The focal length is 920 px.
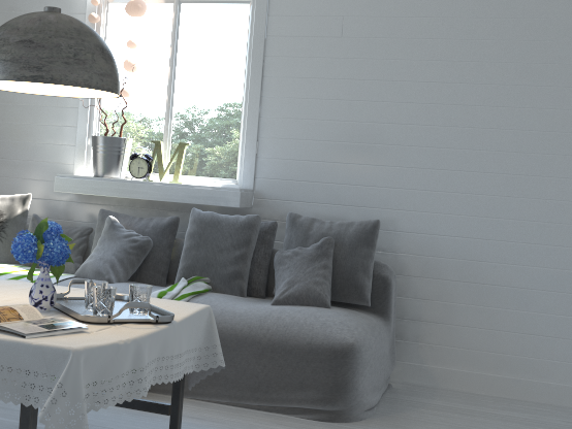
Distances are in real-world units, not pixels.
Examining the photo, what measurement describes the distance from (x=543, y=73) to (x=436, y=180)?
985mm

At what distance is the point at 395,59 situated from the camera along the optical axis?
20.9 ft

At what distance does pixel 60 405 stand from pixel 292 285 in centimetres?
303

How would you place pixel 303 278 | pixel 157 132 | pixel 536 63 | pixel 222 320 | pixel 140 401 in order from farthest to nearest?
pixel 157 132 > pixel 536 63 > pixel 303 278 > pixel 222 320 > pixel 140 401

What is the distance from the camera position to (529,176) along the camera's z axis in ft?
20.2

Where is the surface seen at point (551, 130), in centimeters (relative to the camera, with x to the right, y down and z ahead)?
(173, -55, 611)

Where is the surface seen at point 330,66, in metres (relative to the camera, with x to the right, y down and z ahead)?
(0.32, -1.05, 6.49)

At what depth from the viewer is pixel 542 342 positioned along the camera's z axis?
6.14 metres

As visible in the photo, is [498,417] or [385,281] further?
[385,281]

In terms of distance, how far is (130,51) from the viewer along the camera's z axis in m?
6.99

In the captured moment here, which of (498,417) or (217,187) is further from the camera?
(217,187)

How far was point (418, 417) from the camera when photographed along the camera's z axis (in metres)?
5.41

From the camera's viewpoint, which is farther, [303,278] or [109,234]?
[109,234]

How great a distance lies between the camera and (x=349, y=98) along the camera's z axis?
21.2ft

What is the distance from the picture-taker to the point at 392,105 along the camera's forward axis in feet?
20.9

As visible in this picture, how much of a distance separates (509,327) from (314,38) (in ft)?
7.83

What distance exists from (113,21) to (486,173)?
307 centimetres

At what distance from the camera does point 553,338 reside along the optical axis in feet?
20.1

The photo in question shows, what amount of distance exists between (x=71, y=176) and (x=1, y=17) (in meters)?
1.57

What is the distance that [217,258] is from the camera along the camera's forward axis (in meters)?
6.03

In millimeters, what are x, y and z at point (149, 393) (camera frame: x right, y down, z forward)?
(-801, 1046, 5356)

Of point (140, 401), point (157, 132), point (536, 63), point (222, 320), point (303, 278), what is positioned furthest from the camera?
point (157, 132)

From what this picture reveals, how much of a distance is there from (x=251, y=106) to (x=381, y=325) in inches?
73.6
